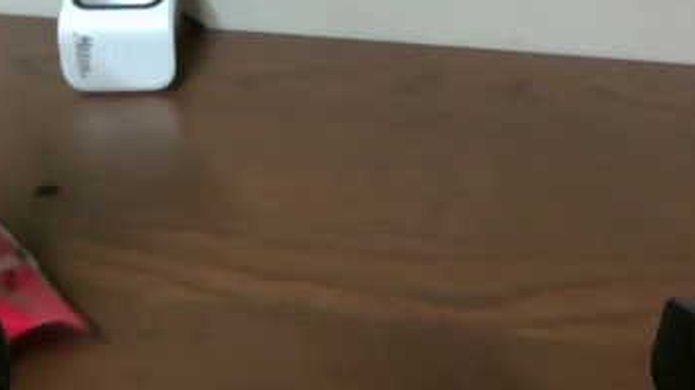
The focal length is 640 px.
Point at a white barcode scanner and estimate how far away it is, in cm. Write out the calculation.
Position in the image: (117, 18)
Endpoints: (60, 17), (177, 17)
Apparent size = 177 − 60 = 117 px
Real size ≈ 8.7 cm
Distance from the camera = focal length × real size ÷ apparent size = 640 × 8.7 ÷ 117 = 47.6 cm
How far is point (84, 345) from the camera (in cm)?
29.6
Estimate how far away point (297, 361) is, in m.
0.29
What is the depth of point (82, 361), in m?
0.29
